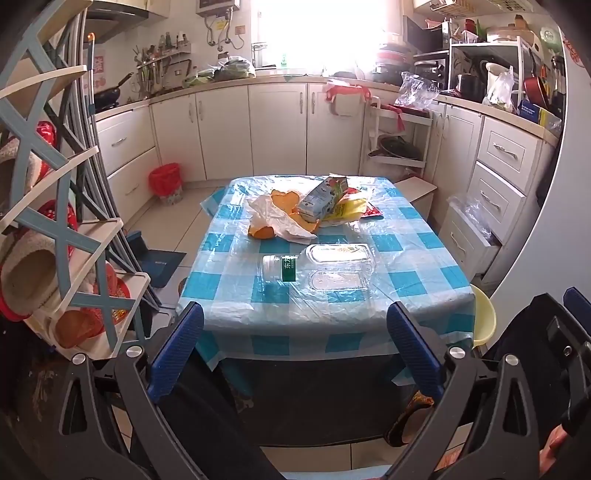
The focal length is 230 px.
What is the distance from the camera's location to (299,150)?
4.703 feet

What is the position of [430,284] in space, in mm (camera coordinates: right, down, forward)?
(230, 75, 330)

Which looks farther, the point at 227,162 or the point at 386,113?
the point at 227,162

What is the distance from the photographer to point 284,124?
1328mm

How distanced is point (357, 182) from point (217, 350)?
1.902 ft

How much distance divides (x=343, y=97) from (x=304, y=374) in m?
1.341

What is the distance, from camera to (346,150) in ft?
4.639

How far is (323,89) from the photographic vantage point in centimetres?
117.1

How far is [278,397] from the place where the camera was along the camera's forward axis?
543 mm

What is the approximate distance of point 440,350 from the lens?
6.6cm

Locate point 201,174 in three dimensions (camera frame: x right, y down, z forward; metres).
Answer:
(-0.683, -0.489, 1.544)

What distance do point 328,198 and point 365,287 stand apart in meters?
0.208

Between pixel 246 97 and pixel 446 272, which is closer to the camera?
pixel 446 272

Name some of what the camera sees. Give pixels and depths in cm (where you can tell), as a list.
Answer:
- red-lined bin (166, 182): 133.3 cm
- tipped drink carton (323, 199): 46.0 cm
- blue-checked table (417, 265): 37.0 cm
- red packet (371, 211)
- clear plastic bottle (318, 270)
- yellow wrapper (347, 210): 47.2 cm

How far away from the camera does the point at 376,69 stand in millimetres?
1389

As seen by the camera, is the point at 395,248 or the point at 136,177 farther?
the point at 136,177

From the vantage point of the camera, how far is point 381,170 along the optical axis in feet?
4.197

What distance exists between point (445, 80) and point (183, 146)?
1.877 metres
